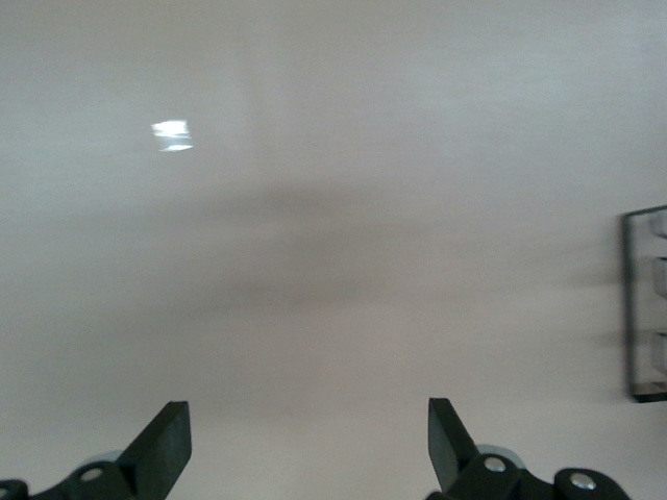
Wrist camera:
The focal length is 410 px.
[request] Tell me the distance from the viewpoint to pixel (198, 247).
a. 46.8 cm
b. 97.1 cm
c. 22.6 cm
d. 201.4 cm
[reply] a.
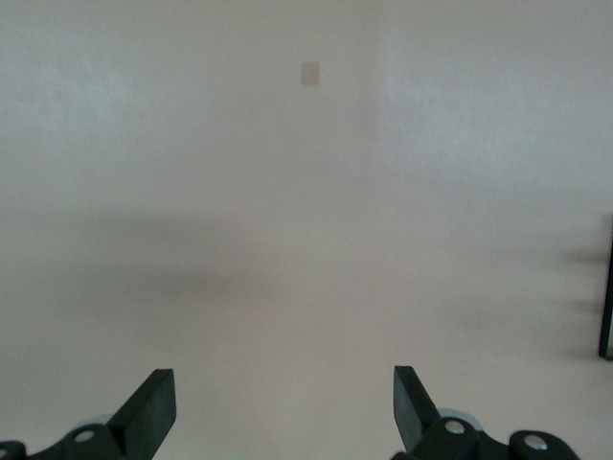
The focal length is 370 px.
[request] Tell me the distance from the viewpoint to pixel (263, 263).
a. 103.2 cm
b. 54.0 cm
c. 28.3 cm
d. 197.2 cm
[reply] b.
